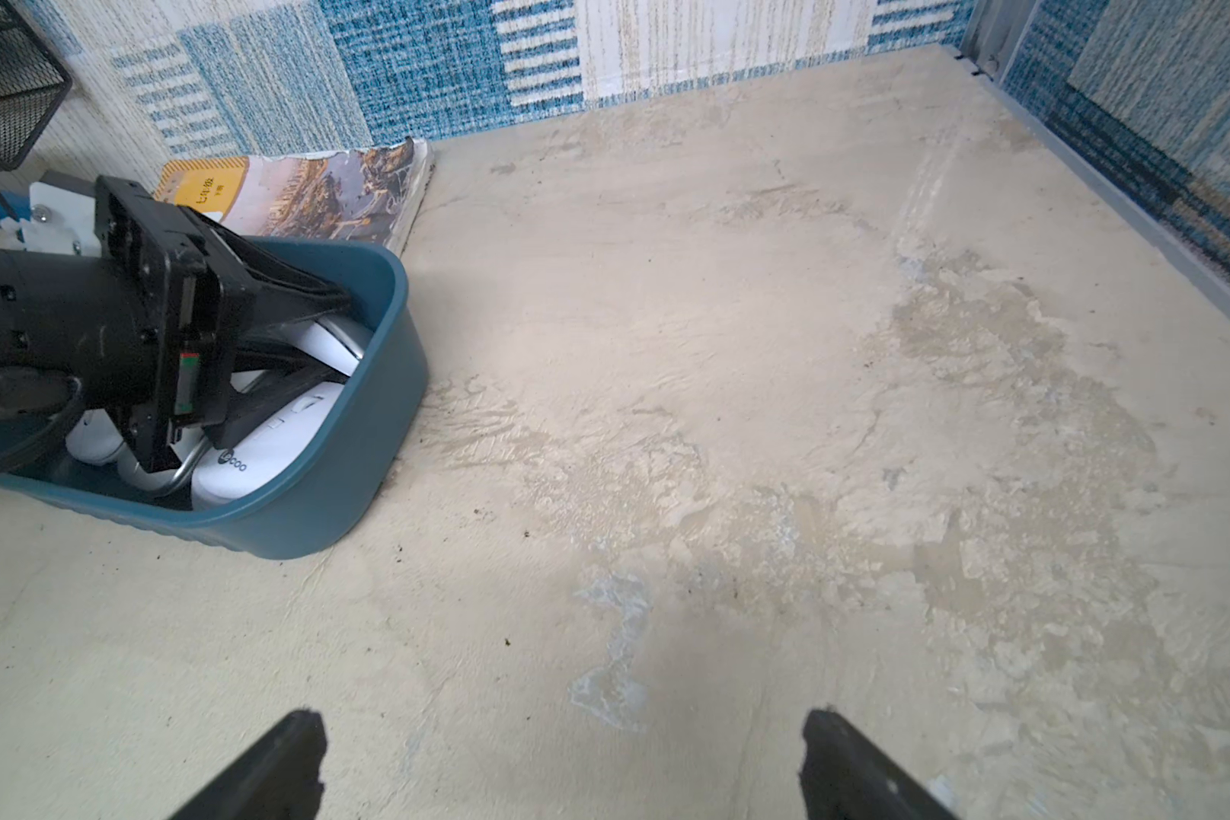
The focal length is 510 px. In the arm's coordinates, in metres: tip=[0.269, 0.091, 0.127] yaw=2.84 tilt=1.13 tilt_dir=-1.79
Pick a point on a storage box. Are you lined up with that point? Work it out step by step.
Storage box: pixel (329, 506)
Where the gripper would land, going straight down: (615, 811)
Error right in the image ~ -0.126 m
Error up in the image ~ 0.109 m
Image right, in the arm's axes = (cos(yaw), sin(yaw)) = (cos(2.84), sin(2.84)) = (-0.955, 0.297)
Image up, in the arm's axes = (-sin(yaw), cos(yaw)) = (-0.297, -0.955)
Move = error right * image right + error up * image up = -0.126 * (-0.955, 0.297) + 0.109 * (-0.297, -0.955) = (0.088, -0.142) m
New position = tip + move = (0.269, 0.091) + (0.088, -0.142) = (0.357, -0.051) m
Length of the move = sqrt(0.088**2 + (-0.142)**2) = 0.167 m
Lined up (within 0.02 m)? 0.167 >= 0.02, so no
